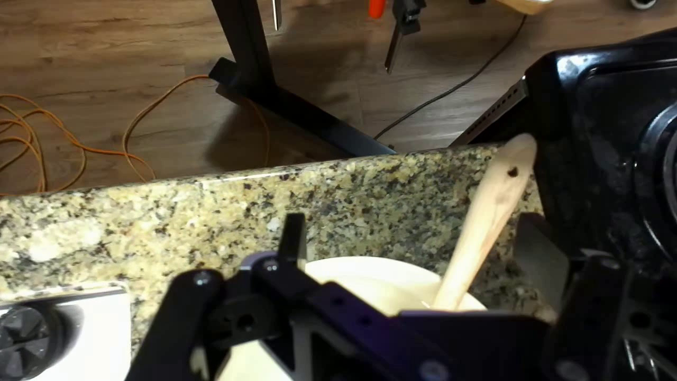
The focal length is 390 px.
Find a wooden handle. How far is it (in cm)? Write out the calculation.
Position in the image: (501, 186)
Edges: (466, 214), (500, 231)
Apparent size = √((500 - 466)² + (231 - 214)²) = 38 px
Actual size ≈ 2.1 cm
Depth = focal length × actual size / apparent size = 390 × 2.1 / 38 = 21.6 cm
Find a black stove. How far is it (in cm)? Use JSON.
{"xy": [593, 102], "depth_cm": 35.2}
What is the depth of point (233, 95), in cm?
129.8
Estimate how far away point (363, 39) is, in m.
1.368
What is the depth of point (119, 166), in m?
1.234
